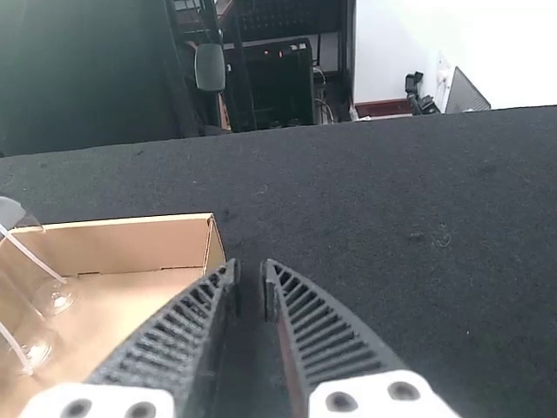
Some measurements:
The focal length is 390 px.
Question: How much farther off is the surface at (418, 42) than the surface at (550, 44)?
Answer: The difference in camera distance, the surface at (418, 42) minus the surface at (550, 44), is 82.5cm.

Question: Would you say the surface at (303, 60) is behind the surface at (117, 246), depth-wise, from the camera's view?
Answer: yep

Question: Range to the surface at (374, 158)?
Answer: The surface at (374, 158) appears at a camera distance of 36.4cm.

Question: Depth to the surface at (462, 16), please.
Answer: The distance between the lens and the surface at (462, 16) is 118.8cm.

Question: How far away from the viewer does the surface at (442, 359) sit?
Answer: From where the picture was taken, the surface at (442, 359) is about 23.0cm away.

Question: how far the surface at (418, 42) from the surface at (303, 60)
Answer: Straight-line distance, the surface at (418, 42) to the surface at (303, 60): 46.5cm.

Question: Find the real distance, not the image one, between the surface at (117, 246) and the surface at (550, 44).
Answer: The surface at (117, 246) and the surface at (550, 44) are 89.4cm apart.

